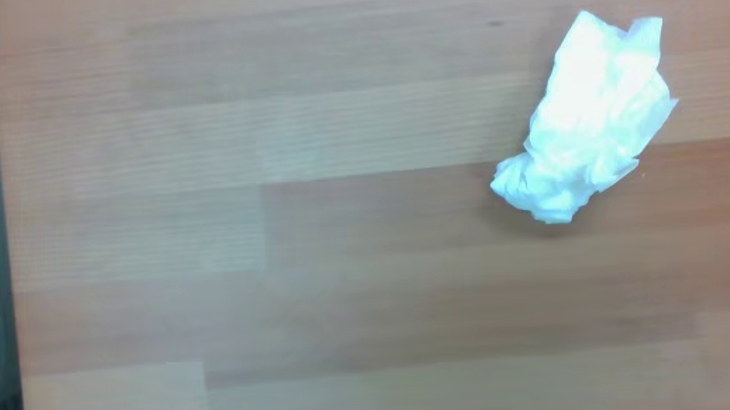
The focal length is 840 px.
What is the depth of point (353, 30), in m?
0.42
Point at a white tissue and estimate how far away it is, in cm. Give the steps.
Pixel: (605, 104)
Edges: (535, 218), (650, 18)
Size in the image = sqrt((650 - 535)^2 + (218 - 18)^2) = 231 px
True size ≈ 10.9 cm
Distance = focal length * true size / size in the image = 840 * 10.9 / 231 = 39.6 cm
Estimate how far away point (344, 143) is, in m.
0.42
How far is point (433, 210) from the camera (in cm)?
41.8
